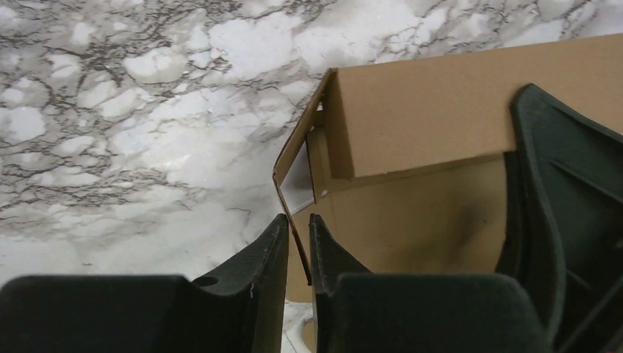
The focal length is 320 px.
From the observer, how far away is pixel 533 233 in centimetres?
15.2

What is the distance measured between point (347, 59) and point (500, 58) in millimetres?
110

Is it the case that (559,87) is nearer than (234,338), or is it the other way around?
(234,338)

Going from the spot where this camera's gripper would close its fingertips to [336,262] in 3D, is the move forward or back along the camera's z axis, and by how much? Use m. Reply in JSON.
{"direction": "back", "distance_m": 0.061}

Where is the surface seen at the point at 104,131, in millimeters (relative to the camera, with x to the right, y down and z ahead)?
(-141, -33, 211)

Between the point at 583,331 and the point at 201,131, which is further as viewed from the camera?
the point at 201,131

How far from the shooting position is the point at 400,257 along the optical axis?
25.1 centimetres

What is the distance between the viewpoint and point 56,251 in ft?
0.700

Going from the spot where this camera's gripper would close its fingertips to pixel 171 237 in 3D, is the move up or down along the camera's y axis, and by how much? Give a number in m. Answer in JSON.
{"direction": "down", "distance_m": 0.022}

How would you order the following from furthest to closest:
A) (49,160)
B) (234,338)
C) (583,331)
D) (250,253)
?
1. (49,160)
2. (583,331)
3. (250,253)
4. (234,338)

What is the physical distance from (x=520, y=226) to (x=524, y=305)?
15.3 cm

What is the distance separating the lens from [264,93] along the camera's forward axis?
0.741ft

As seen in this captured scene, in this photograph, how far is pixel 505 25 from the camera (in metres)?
0.250

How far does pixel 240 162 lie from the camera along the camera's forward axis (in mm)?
227

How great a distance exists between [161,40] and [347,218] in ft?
0.585

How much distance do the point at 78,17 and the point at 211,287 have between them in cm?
22.7

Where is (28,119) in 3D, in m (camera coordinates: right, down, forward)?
(-0.185, -0.039, 0.204)

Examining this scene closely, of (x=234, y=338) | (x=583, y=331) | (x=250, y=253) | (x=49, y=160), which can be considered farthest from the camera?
(x=49, y=160)

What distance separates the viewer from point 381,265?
249mm

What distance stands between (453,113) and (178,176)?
17.8 centimetres

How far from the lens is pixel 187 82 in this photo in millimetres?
217

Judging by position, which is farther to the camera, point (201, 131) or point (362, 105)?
point (201, 131)

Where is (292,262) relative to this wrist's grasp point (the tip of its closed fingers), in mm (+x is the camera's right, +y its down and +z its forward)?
(-9, 39, 77)

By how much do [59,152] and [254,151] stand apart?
0.417 feet

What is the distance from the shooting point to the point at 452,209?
253 mm

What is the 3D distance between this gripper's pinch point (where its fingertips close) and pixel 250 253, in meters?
0.055

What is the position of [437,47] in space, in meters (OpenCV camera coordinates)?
(0.094, -0.102, 0.243)
